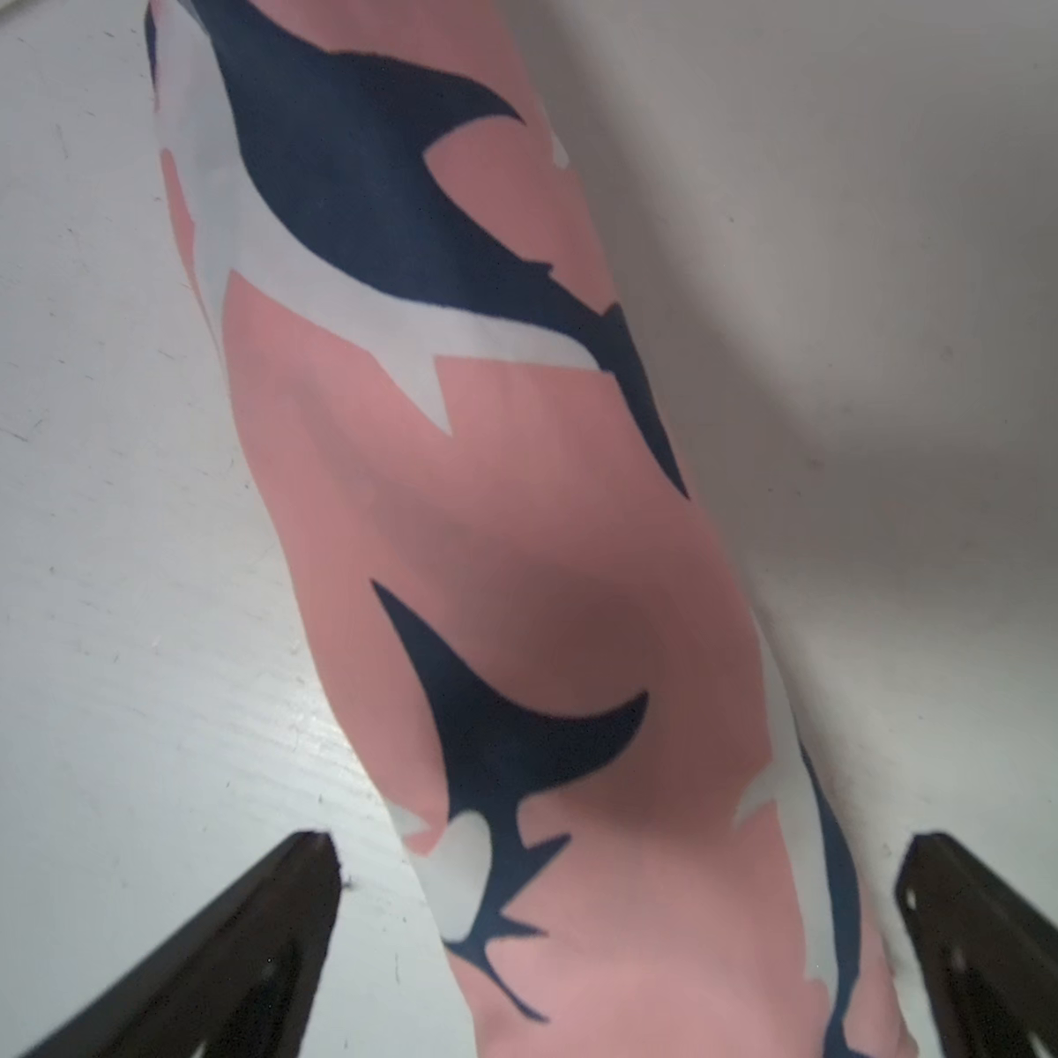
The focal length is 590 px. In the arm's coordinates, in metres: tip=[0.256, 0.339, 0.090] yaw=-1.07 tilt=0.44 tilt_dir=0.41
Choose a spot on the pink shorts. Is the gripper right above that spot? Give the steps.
Pink shorts: at (545, 548)
Where the gripper would land: (611, 801)
Offset right in the image ≈ -0.013 m
Offset up in the image ≈ 0.046 m
Image right, in the arm's axes = (cos(yaw), sin(yaw)) = (cos(-1.07), sin(-1.07)) = (0.480, -0.877)
Image up, in the arm's axes = (-sin(yaw), cos(yaw)) = (0.877, 0.480)
Move = offset right × image right + offset up × image up = -0.013 × (0.480, -0.877) + 0.046 × (0.877, 0.480) = (0.034, 0.033) m
New position = tip + move = (0.256, 0.339) + (0.034, 0.033) = (0.290, 0.372) m
Distance to move = √(0.034² + 0.033²) = 0.047 m
Lined up (within 0.02 m)? 0.047 ≥ 0.02, so no
